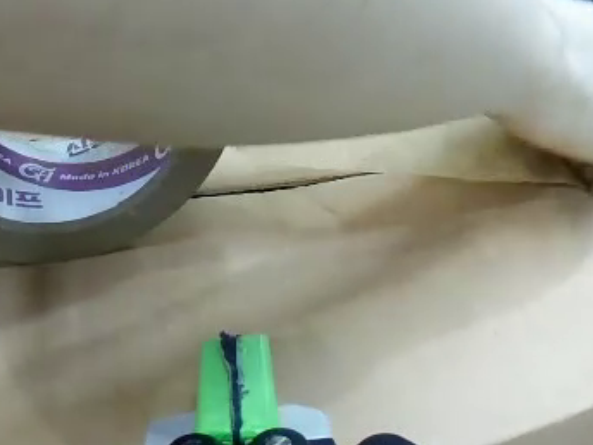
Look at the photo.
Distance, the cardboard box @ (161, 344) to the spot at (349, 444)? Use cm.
6.0 cm
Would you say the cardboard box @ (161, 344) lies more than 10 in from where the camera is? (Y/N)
N
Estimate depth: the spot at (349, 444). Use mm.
161 mm
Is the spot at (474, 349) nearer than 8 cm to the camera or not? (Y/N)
N
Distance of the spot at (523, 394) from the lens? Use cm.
17.8 cm
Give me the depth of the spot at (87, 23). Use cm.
9.7 cm
